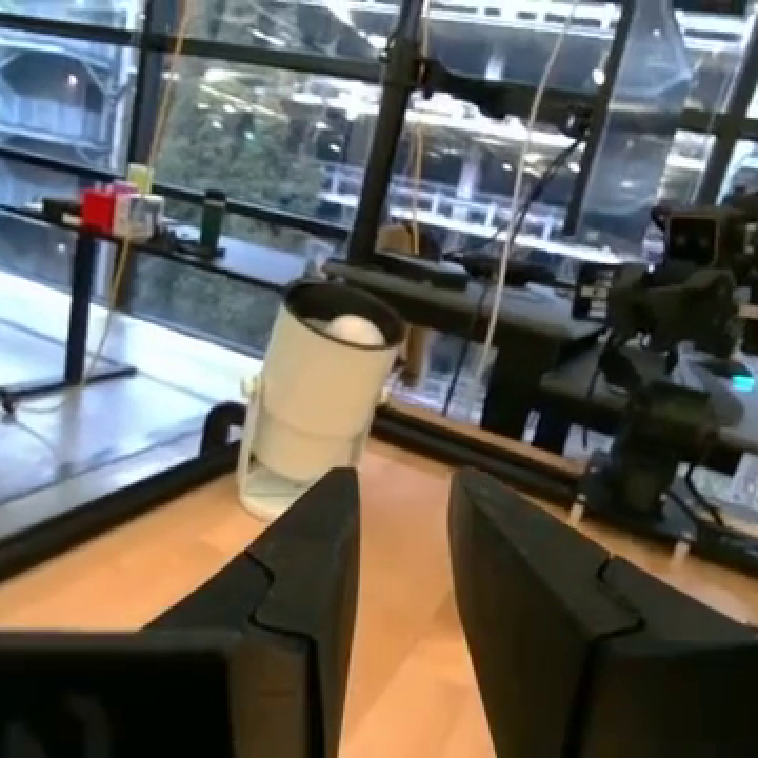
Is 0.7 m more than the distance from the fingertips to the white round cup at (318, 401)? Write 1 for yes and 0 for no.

1

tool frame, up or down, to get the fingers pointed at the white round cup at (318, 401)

down

